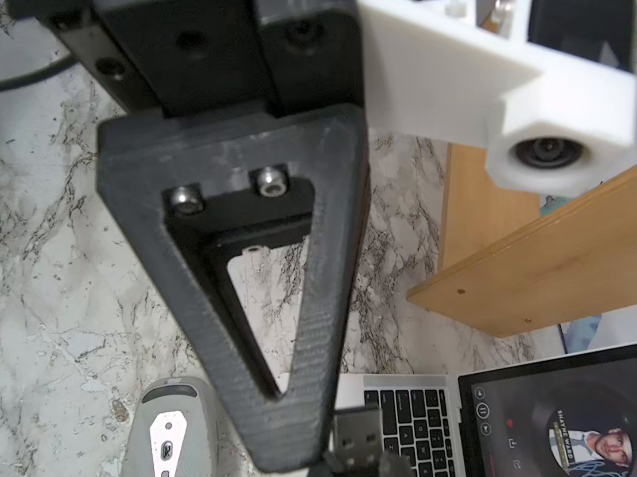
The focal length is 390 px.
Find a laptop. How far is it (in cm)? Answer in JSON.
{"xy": [558, 455], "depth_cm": 34.7}
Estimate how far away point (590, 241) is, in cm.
29.4
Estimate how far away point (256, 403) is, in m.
0.087
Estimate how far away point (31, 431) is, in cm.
28.1
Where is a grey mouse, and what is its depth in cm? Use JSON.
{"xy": [168, 469], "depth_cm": 27.6}
